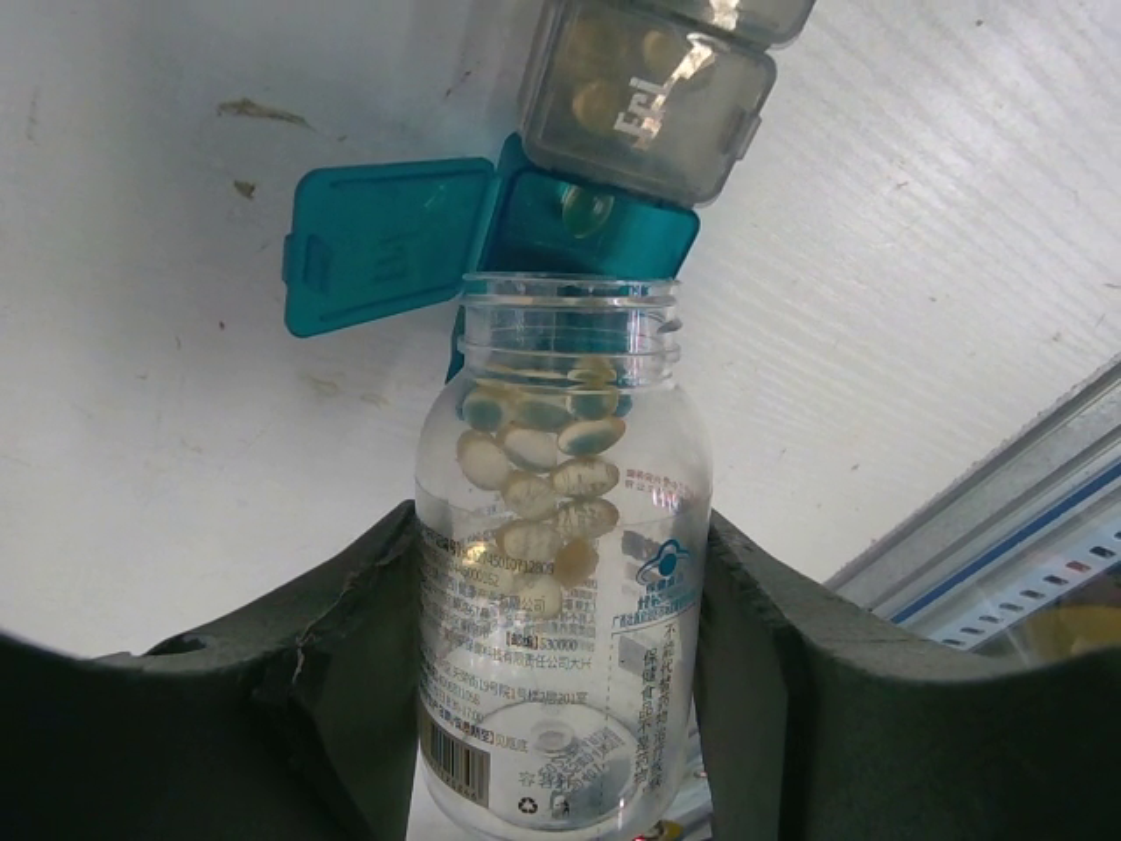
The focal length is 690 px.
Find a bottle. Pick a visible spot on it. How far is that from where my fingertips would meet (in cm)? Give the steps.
Where the fingertips would meet: at (561, 510), depth ~ 14.9 cm
Bottle: at (566, 459), depth ~ 10.3 cm
Forward = object depth - fingertip depth = 10.3 - 14.9 = -4.6 cm
Right of the fingertips ~ 0.1 cm
Down from the fingertips ~ -1.3 cm
Distance = sqrt(forward**2 + right**2 + down**2) = sqrt((-4.6)**2 + 0.1**2 + (-1.3)**2) = 4.8 cm
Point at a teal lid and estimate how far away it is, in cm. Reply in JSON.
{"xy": [382, 244], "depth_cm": 10.7}
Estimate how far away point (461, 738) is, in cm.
11.2
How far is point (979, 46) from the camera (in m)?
0.135
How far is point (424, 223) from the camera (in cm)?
11.1
